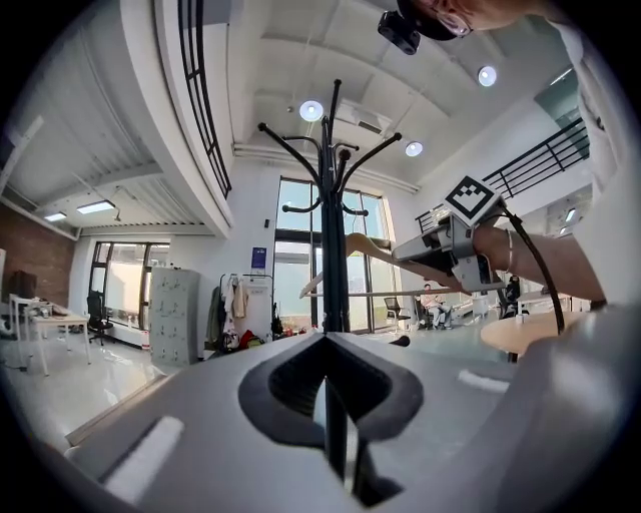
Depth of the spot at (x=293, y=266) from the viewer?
3.40 m.
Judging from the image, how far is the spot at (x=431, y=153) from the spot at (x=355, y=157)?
Estimated: 2.49 m.
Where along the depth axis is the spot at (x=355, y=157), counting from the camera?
Depth: 3.98 m.
